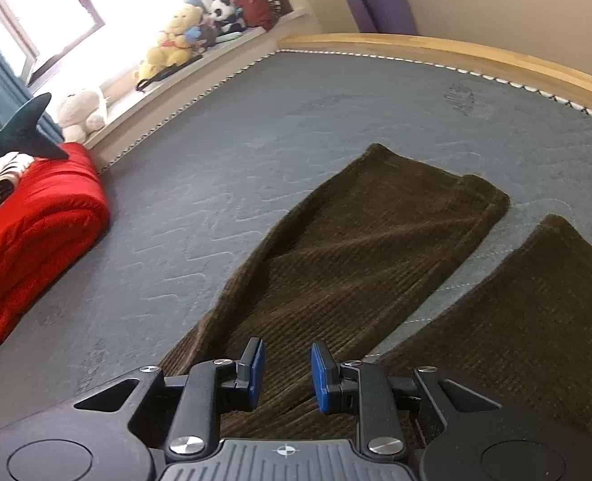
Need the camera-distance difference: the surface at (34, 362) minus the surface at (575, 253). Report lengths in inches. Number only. 14.1
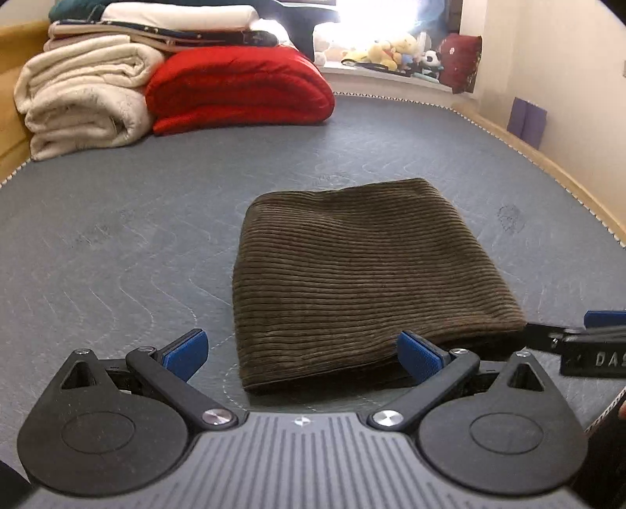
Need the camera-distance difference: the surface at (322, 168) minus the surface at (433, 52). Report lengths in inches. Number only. -28.8
